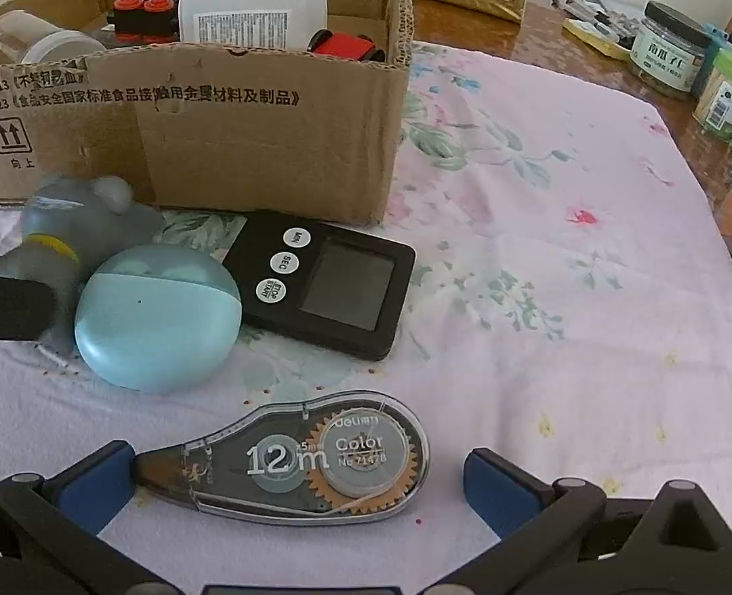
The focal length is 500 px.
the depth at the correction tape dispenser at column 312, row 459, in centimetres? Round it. 14 cm
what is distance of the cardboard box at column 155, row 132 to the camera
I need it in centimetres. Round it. 17 cm
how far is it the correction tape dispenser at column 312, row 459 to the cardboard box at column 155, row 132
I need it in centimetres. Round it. 13 cm
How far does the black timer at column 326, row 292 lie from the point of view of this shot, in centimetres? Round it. 18 cm
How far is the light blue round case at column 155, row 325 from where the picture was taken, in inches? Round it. 6 in
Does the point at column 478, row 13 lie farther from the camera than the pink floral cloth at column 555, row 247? yes
